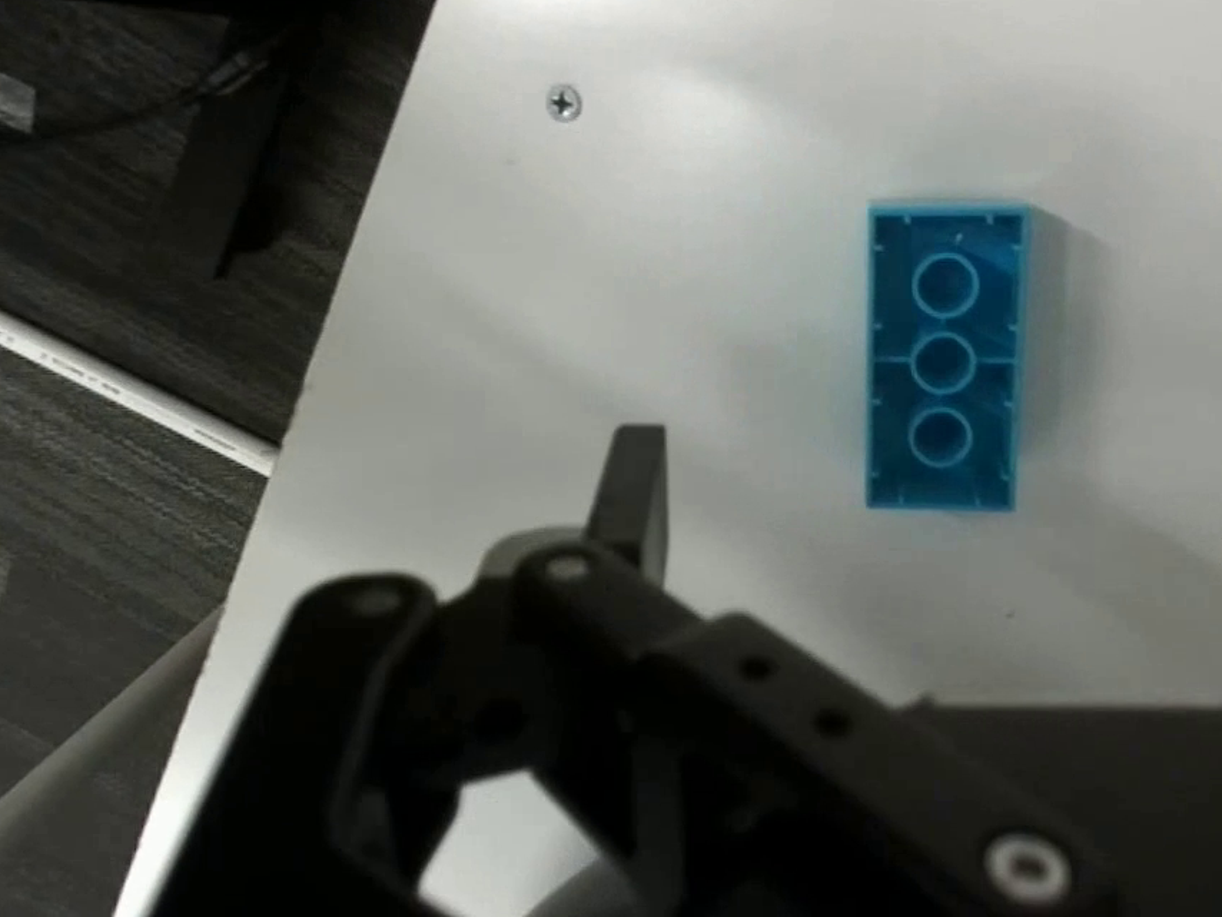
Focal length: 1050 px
* **physical length of the blue block:** 64 mm.
* **the blue block breadth:** 31 mm.
